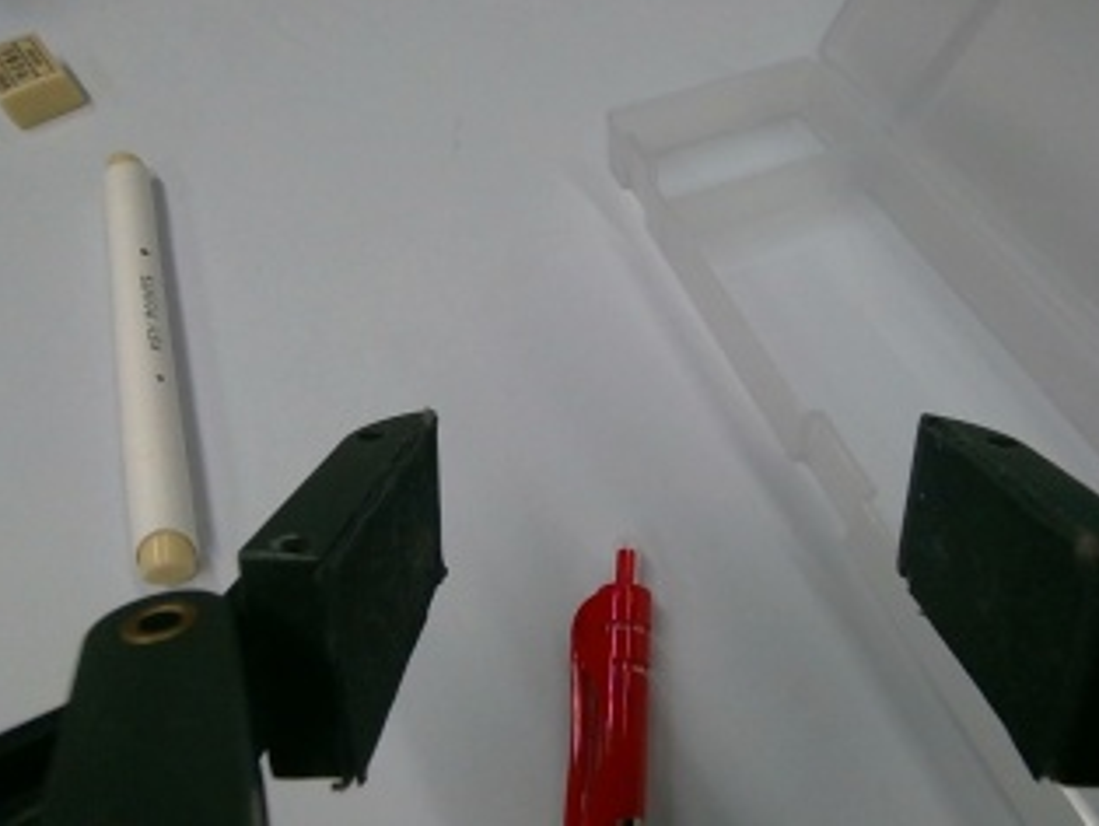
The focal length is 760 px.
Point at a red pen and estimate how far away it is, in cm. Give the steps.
Position in the image: (610, 698)
Endpoints: (572, 685), (649, 687)
Size in pixels = √((649 - 572)² + (687 - 685)²) = 77 px
Real size ≈ 1.5 cm
Distance = focal length × real size / size in pixels = 760 × 1.5 / 77 = 14.8 cm
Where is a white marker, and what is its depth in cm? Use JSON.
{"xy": [148, 362], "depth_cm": 18.9}
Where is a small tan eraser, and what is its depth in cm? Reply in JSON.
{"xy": [29, 78], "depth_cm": 25.5}
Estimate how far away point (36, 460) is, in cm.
18.7
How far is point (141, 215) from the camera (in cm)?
22.1
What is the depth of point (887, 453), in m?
0.18
